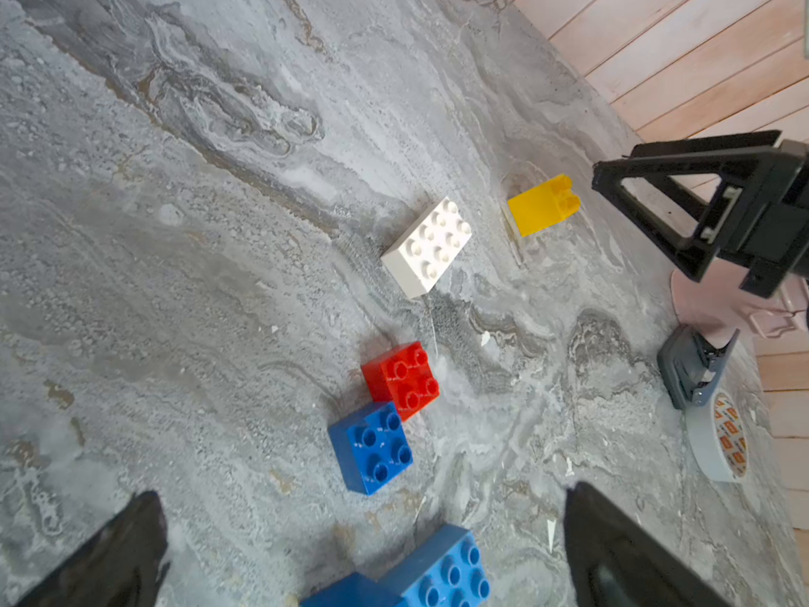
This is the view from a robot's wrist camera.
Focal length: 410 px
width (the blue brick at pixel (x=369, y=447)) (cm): 3.6
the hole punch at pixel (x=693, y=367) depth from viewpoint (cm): 42.8
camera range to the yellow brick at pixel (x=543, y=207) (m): 0.317
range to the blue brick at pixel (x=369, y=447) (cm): 19.1
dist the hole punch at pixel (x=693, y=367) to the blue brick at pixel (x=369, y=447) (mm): 420
